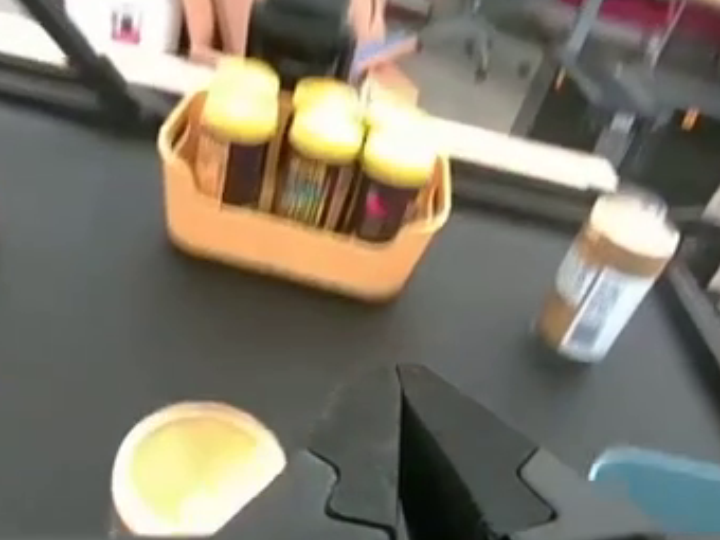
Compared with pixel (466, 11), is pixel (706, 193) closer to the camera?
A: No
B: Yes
B

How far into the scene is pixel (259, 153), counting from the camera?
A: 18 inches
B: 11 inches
A

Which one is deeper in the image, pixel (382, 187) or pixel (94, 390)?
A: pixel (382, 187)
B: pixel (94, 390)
A

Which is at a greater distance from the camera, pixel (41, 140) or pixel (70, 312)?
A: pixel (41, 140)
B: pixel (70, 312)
A

